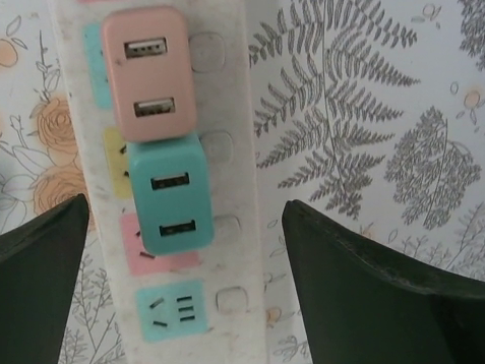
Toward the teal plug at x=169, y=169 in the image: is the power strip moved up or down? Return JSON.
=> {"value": "up"}
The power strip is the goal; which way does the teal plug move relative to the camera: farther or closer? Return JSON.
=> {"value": "farther"}
